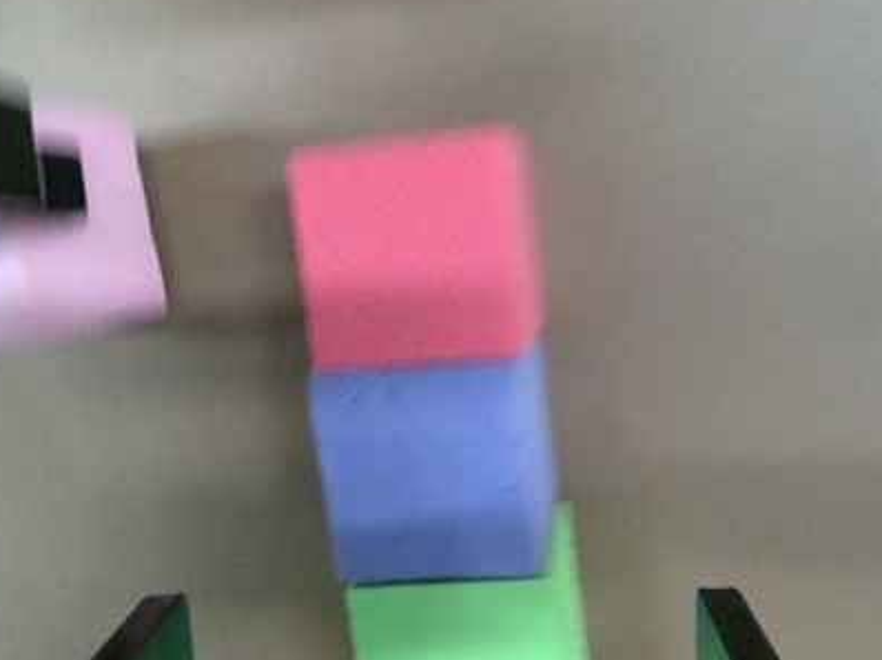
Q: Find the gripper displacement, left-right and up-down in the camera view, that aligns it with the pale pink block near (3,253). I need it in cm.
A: 11.9 cm left, then 6.2 cm up
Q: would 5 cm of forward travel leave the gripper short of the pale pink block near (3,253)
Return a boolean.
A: True
